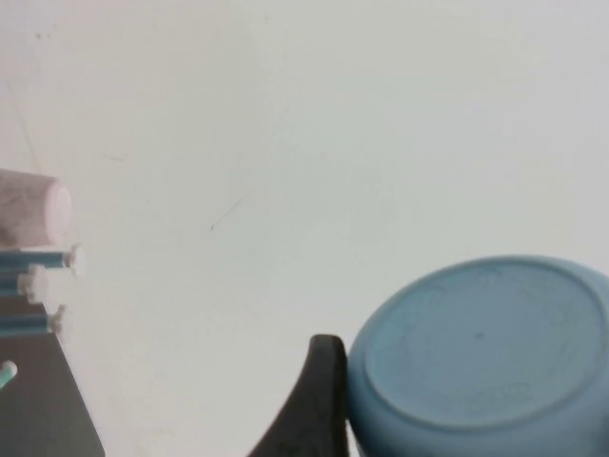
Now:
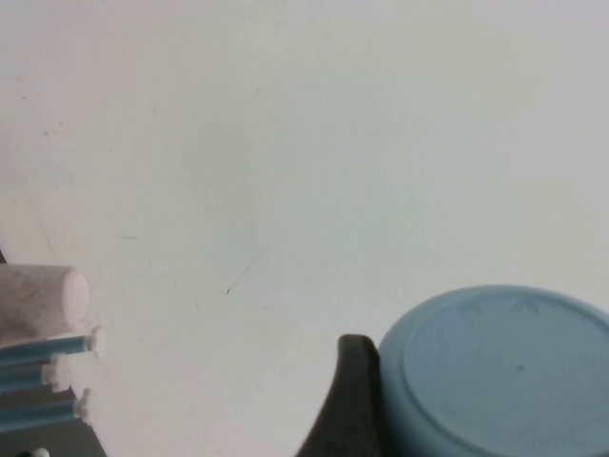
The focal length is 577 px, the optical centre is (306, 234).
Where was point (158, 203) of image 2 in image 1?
[150, 123]
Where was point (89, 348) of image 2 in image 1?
[68, 265]
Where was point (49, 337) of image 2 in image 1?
[27, 247]
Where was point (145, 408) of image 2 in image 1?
[117, 331]
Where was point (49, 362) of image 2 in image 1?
[26, 272]
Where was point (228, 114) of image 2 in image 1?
[233, 38]
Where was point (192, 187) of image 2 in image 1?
[187, 111]
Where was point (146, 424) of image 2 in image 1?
[117, 346]
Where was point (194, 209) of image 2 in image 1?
[187, 135]
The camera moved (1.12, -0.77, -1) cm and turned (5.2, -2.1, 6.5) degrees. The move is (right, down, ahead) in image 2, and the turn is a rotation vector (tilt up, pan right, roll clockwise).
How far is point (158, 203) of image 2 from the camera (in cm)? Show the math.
Match in image 1: (150, 123)
Lens distortion: small
Corrected for the turn = (150, 123) rotated by (-5.2, 2.1, -6.5) degrees = (166, 194)
Shift in y = 194 − 203 = -9 px, too small to triangulate
Depth ≈ 60.1 cm
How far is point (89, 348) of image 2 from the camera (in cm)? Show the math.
Match in image 1: (68, 265)
Lens distortion: small
Corrected for the turn = (68, 265) rotated by (-5.2, 2.1, -6.5) degrees = (98, 343)
Shift in x = 98 − 89 = 9 px, too small to triangulate
Depth ≈ 51.0 cm
